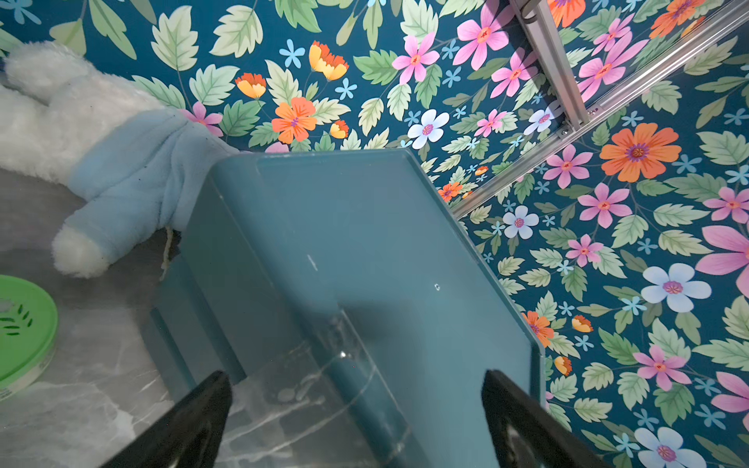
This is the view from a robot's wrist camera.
Question: Quick one: fingertip distance to the light blue garment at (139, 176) in cm?
Answer: 25.4 centimetres.

Question: To aim at the white plush toy, where should the TCP go, across and up or down in cm?
Answer: 22.4 centimetres to the left and 6.1 centimetres up.

Question: How far forward until the jaws are level with the white plush toy in cm?
Answer: 16.4 centimetres.

